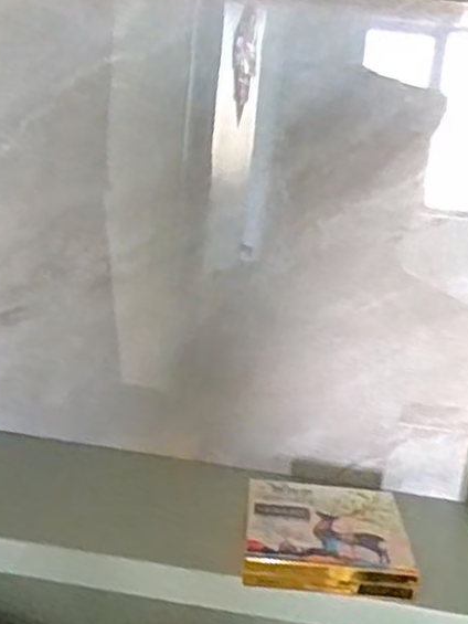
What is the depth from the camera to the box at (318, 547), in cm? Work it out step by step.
Opposite edges: (244, 542), (415, 559)
Real size across the view: about 8.0 cm
Size in pixels = sqrt((415 - 244)^2 + (559 - 542)^2) = 172 px
Focal length: about 820 px
Distance from the camera = focal length * real size / size in pixels = 820 * 8.0 / 172 = 38.1 cm
